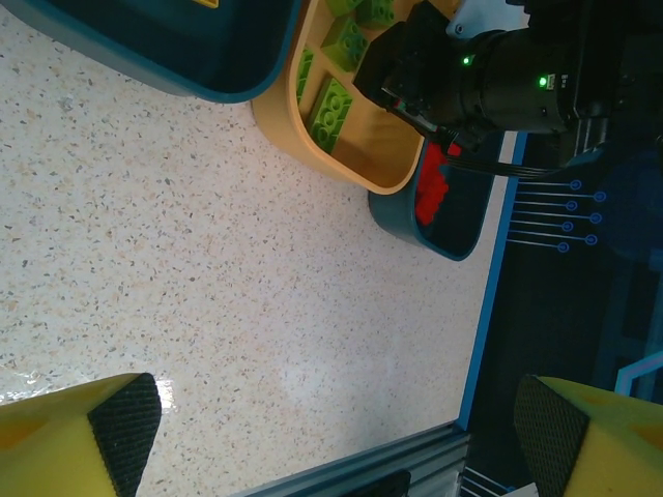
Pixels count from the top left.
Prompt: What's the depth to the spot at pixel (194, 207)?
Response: 29.6 centimeters

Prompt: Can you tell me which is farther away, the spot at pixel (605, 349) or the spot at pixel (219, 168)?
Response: the spot at pixel (605, 349)

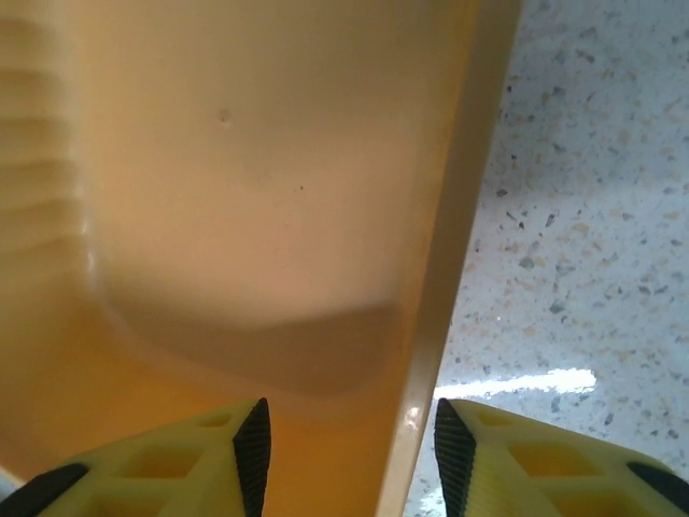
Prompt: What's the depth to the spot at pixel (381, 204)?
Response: 13.0 centimeters

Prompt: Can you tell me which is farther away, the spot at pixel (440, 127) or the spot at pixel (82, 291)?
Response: the spot at pixel (82, 291)

